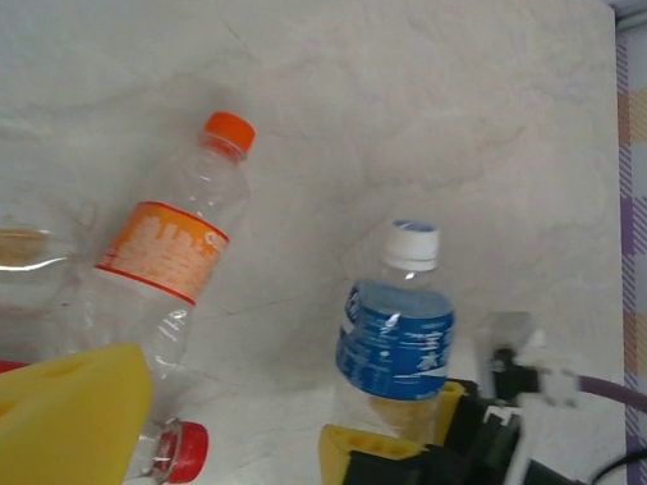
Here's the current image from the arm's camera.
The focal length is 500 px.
**Question:** Toward which side of the photo does the orange cap @ (225,126) have to be moved to sit in line with the gripper?
**Answer:** right

**Question:** Someone wants to drag the orange cap @ (225,126) to the bottle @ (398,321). Do they drag it right or left in the picture?
**Answer:** right

**Question:** Moving forward 0.29 metres, would the gripper's fingertips stop short of the bottle?
**Answer:** No

**Question:** The bottle stays where it is. Does the orange cap @ (225,126) need to move up or down in the image to get there?
**Answer:** down

